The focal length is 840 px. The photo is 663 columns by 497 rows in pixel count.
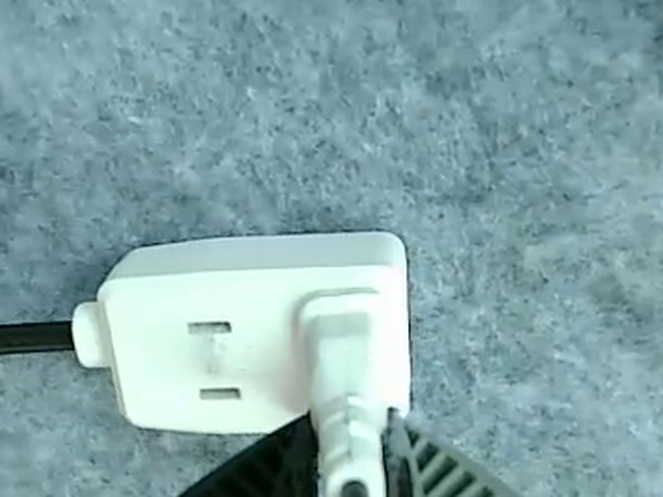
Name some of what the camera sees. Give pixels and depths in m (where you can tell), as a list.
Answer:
- grey felt desk (565, 253)
- white outlet socket (214, 338): 0.136 m
- white two-prong plug (348, 368)

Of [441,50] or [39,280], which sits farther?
[39,280]

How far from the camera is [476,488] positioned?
10.6 cm

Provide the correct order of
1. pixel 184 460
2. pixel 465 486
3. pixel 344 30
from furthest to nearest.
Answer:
pixel 184 460 → pixel 344 30 → pixel 465 486

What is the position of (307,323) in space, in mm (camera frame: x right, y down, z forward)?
(-4, 12, 131)

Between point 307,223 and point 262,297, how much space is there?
1.5 cm

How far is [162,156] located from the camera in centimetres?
13.8

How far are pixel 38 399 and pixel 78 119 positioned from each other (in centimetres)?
5.2

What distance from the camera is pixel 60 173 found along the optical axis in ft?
0.47

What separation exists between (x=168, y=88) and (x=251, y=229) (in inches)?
1.00

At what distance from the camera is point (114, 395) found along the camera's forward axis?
150mm

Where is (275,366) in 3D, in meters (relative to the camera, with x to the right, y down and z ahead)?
(-0.009, 0.019, 0.136)

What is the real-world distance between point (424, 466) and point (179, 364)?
48 mm

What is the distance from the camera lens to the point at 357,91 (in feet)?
0.43

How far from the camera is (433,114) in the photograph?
13.1 cm

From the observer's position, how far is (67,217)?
145 millimetres

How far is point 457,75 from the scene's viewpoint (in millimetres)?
128

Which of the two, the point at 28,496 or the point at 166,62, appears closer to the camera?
the point at 166,62
